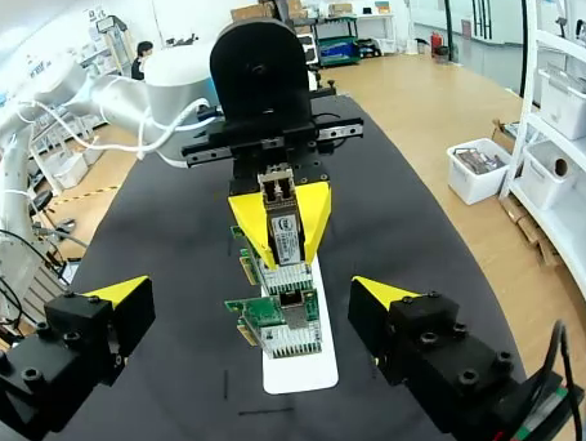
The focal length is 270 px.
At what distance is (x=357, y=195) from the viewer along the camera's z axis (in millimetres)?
454

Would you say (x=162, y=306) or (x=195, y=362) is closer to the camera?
(x=195, y=362)

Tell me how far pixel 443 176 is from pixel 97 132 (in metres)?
4.754

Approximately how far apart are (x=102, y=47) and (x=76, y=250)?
341.7 cm

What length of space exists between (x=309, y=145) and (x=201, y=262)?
11.81 inches

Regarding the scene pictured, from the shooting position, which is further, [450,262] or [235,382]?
[450,262]

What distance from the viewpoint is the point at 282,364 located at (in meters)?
0.273

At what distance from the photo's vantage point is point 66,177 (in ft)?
7.485

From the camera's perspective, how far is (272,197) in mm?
115

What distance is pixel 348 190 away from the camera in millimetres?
469

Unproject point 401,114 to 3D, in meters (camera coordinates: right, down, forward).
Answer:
(0.984, -0.907, 2.156)

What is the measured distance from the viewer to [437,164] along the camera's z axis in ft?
5.321

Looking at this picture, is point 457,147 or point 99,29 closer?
point 457,147

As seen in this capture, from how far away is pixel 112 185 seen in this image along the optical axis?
2185 mm

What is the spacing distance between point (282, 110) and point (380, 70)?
3.648m

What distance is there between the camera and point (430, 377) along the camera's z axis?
0.175 feet

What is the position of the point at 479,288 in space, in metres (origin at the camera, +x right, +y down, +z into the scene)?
(0.242, 0.094, 0.285)

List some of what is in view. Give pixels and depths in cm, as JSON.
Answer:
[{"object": "holder", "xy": [302, 382], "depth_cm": 25.6}]
